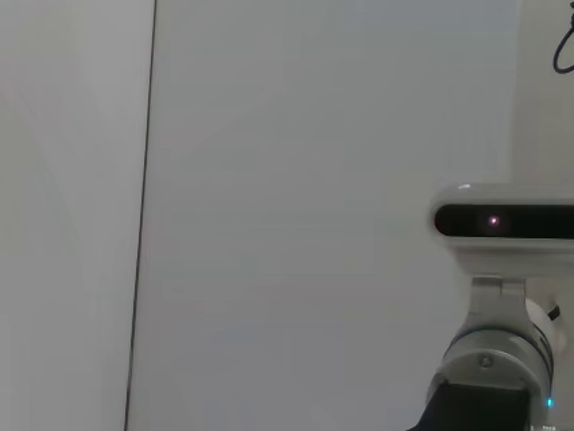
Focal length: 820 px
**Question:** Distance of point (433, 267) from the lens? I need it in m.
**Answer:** 0.813 m

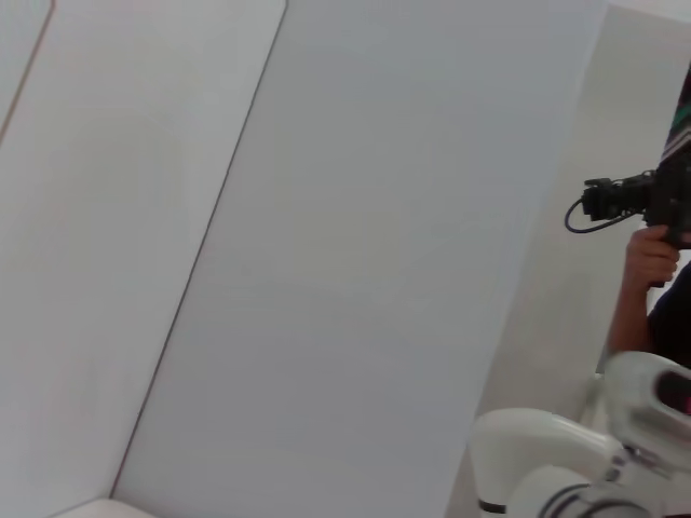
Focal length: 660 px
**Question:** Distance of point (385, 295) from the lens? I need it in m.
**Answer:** 0.786 m

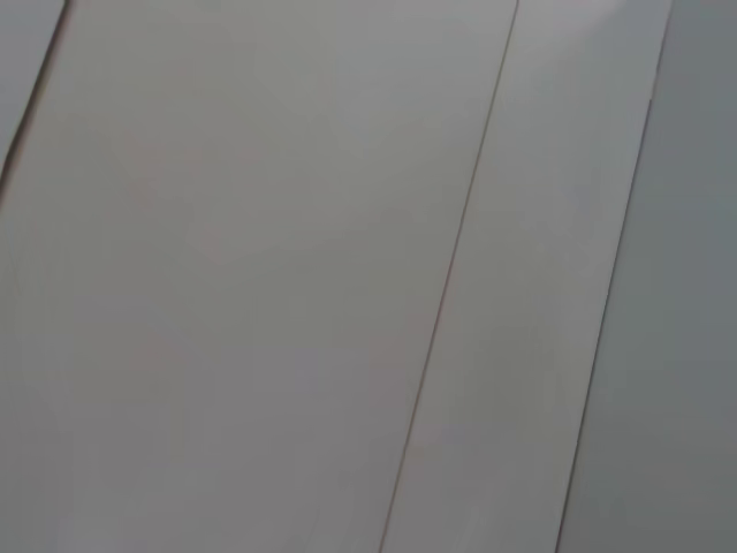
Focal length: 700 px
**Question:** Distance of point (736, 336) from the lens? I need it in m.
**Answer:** 0.836 m

